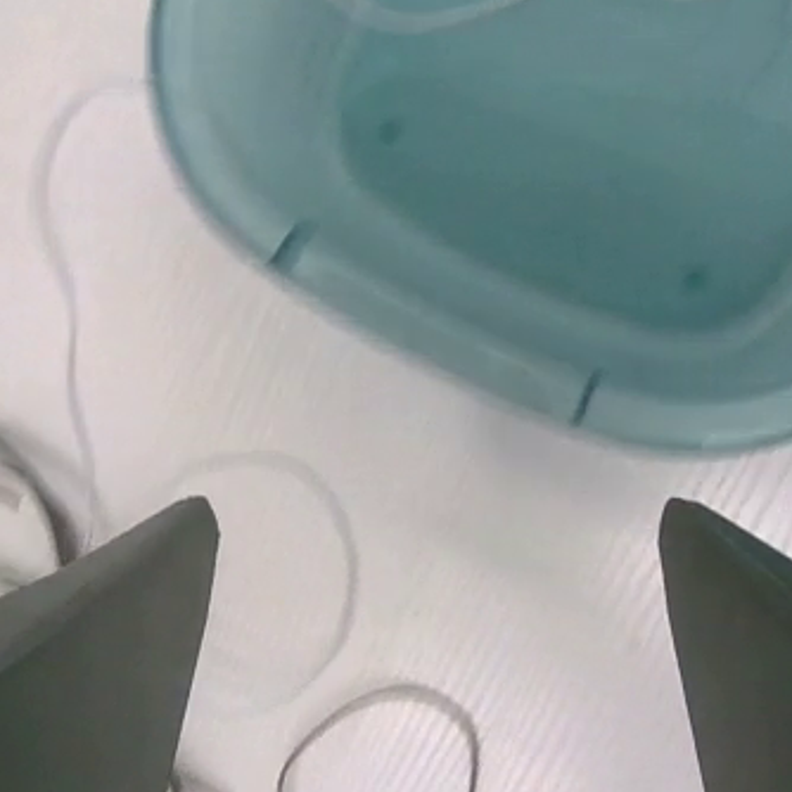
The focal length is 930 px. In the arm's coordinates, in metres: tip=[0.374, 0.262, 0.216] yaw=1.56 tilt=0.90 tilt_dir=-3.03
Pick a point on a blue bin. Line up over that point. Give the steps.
Blue bin: pixel (655, 136)
Going straight down, the gripper lands at: (523, 464)
Offset right in the picture: about 0.051 m
Offset up in the picture: about 0.124 m
Picture right, in the arm's axes = (cos(yaw), sin(yaw)) = (cos(1.56), sin(1.56)) = (0.011, 1.000)
Picture up, in the arm's axes = (-sin(yaw), cos(yaw)) = (-1.000, 0.011)
Move = offset right * picture right + offset up * picture up = 0.051 * (0.011, 1.000) + 0.124 * (-1.000, 0.011) = (-0.123, 0.052) m
Goal = tip + move = (0.374, 0.262) + (-0.123, 0.052) = (0.251, 0.314) m
Length of the move = sqrt((-0.123)^2 + 0.052^2) = 0.134 m
Lined up before the move (within 0.02 m)? 0.134 >= 0.02, so no
